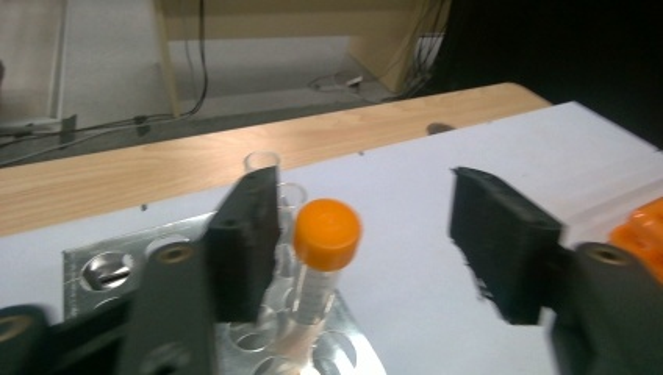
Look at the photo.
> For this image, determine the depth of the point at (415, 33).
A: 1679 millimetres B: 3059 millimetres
A: 1679 millimetres
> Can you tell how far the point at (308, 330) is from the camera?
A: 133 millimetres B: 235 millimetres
A: 133 millimetres
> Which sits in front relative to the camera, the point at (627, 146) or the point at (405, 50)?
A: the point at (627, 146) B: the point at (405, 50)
A: the point at (627, 146)
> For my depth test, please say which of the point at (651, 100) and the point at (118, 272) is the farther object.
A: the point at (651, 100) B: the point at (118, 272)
A: the point at (651, 100)
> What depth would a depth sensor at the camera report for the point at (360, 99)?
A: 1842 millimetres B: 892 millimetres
A: 1842 millimetres
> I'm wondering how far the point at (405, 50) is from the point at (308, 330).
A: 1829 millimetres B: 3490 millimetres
A: 1829 millimetres
